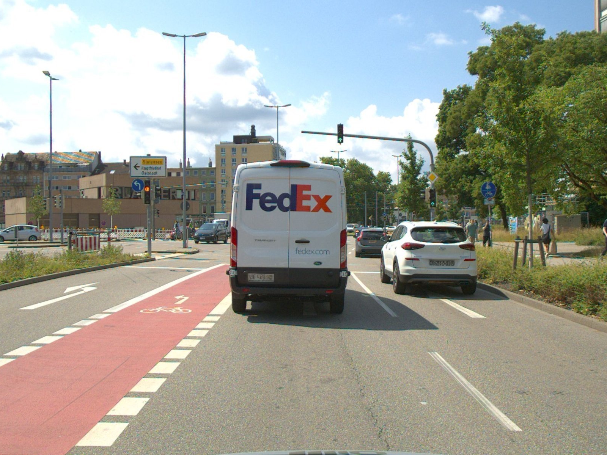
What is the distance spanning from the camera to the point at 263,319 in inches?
397

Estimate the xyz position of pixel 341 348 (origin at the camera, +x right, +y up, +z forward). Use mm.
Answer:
(477, -1459, 7737)

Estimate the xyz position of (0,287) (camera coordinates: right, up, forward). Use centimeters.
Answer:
(-651, -123, 1319)

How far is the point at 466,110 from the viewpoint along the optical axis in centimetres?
6079

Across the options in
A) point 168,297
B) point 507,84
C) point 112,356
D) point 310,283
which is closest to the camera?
point 112,356

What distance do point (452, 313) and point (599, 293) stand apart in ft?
8.16

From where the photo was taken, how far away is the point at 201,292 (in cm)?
1392

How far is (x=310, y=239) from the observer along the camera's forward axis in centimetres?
980

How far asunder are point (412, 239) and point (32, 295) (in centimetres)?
812

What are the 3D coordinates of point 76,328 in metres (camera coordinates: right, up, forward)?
(-3.29, -1.39, 8.91)

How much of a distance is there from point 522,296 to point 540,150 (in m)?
3.76

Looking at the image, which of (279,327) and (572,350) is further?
(279,327)

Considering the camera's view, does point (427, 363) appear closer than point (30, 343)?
Yes

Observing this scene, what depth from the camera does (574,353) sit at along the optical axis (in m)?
7.59

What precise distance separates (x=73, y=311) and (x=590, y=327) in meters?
8.54

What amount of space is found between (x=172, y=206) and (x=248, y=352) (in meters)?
74.5

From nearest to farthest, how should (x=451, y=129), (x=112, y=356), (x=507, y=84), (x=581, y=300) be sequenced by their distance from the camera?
(x=112, y=356)
(x=581, y=300)
(x=507, y=84)
(x=451, y=129)

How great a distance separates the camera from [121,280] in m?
16.6

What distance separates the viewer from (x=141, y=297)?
12710 millimetres

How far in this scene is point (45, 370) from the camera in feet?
21.0

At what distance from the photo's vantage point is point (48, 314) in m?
10.1

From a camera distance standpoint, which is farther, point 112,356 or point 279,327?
point 279,327

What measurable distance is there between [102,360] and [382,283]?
10.6 metres
